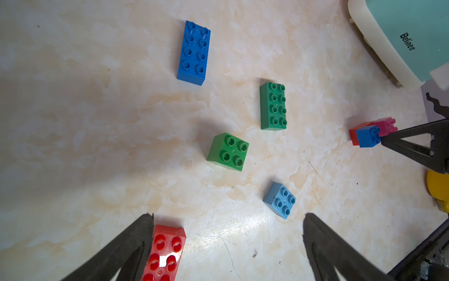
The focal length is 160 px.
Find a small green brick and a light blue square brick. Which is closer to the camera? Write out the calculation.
Small green brick: pixel (228, 150), depth ≈ 16.8 cm
Light blue square brick: pixel (279, 199), depth ≈ 20.7 cm
Comparison: 16.8 < 20.7
Closer to the camera: small green brick
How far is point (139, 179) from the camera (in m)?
0.165
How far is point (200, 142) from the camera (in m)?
0.196
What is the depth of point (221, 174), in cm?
20.1
